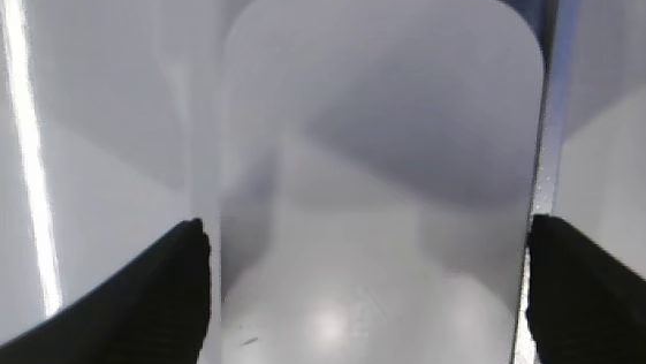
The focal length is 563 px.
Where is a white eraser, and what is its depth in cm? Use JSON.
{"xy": [380, 223], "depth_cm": 11.2}
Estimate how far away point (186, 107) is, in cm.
14.4
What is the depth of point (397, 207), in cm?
11.1
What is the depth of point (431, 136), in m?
0.109
